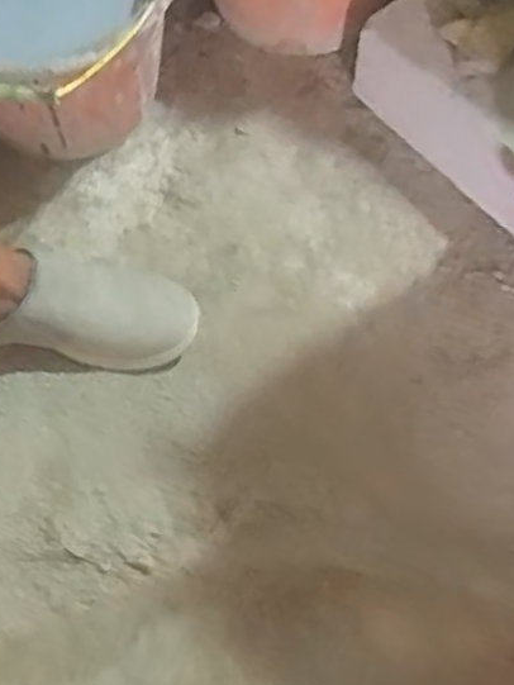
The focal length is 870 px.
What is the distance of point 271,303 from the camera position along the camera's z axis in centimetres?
81.7

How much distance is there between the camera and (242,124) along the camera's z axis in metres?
0.902

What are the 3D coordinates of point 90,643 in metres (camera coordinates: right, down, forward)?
(-0.121, 0.218, 0.626)

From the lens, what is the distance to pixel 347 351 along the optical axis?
79.3 cm

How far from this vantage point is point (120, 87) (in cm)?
78.9

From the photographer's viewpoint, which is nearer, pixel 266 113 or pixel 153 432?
pixel 153 432

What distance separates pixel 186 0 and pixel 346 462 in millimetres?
549

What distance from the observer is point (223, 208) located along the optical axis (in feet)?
2.826

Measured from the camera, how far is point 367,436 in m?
0.756

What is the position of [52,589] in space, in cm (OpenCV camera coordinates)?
(-15.2, 18.4, 64.3)

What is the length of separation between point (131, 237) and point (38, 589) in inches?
13.95

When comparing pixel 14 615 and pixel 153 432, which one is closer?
pixel 14 615

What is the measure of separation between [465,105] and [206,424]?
369 mm

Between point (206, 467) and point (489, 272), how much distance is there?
1.071 ft

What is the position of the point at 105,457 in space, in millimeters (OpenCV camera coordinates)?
(-125, 95, 712)

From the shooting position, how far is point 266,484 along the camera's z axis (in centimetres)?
72.4

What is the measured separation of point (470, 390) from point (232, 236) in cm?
26.9

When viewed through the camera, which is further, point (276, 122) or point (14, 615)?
point (276, 122)

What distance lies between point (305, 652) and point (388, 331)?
0.296 m

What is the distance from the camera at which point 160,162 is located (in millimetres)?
888

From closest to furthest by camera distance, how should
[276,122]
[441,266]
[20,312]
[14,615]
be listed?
[14,615] < [20,312] < [441,266] < [276,122]

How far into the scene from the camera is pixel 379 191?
2.819 feet

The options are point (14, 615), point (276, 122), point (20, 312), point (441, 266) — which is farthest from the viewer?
point (276, 122)
